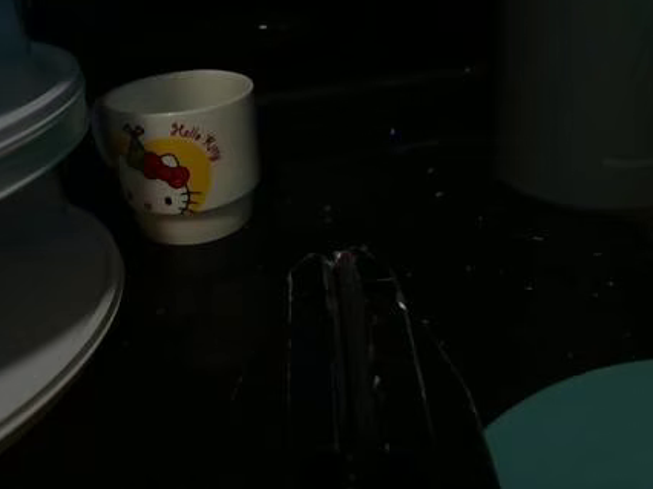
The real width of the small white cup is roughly 8.1 centimeters.
